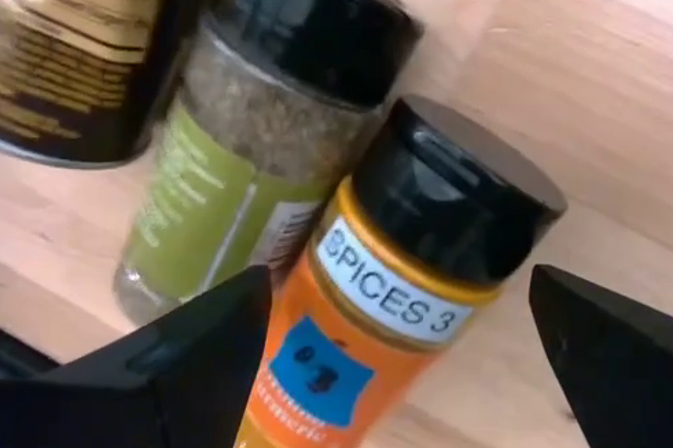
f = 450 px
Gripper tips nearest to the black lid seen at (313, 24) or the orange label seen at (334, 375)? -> the orange label
